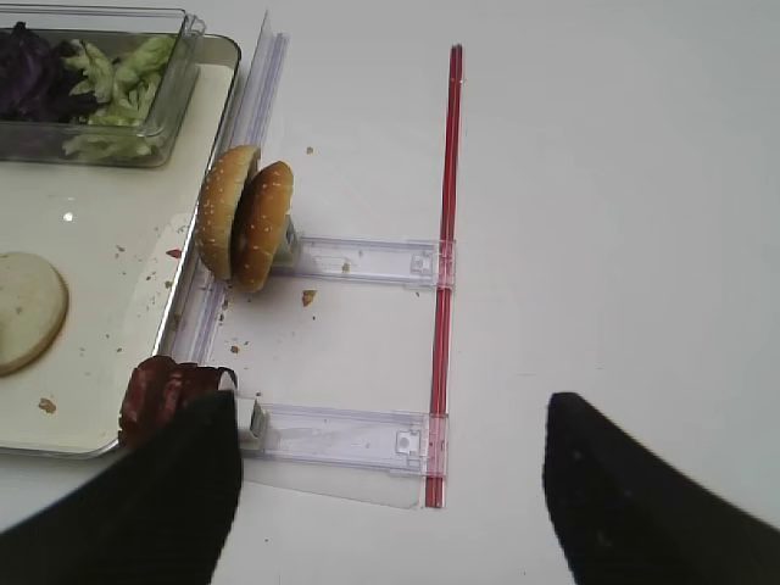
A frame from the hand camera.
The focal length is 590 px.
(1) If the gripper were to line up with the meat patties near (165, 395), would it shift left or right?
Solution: left
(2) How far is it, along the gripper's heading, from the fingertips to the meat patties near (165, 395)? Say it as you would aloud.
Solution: seven inches
